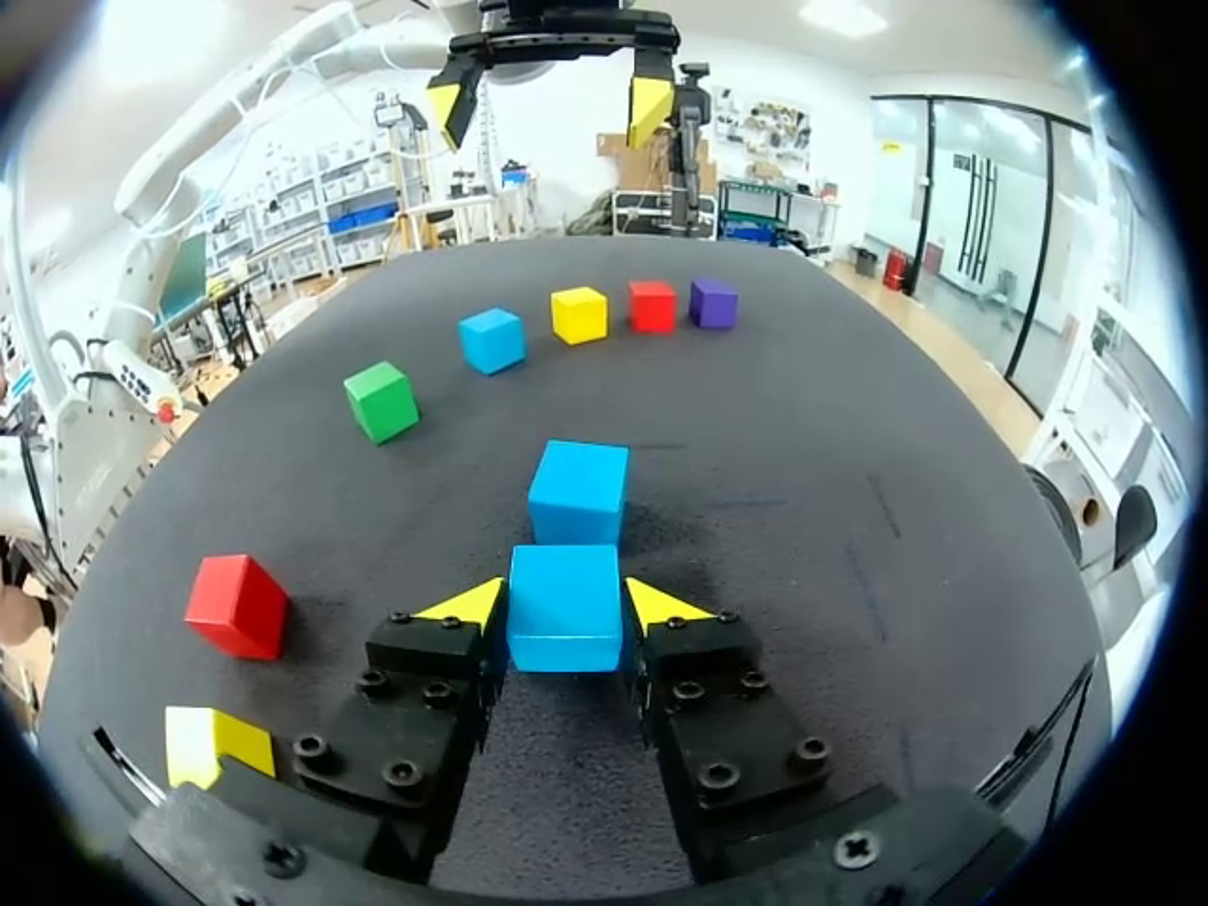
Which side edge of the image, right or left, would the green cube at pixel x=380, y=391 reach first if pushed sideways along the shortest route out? left
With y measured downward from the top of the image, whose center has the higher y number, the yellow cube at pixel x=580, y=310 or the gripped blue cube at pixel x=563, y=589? the gripped blue cube
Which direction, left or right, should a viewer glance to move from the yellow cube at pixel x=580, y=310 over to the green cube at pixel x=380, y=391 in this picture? left
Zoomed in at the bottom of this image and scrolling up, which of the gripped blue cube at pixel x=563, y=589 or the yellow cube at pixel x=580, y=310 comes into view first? the gripped blue cube
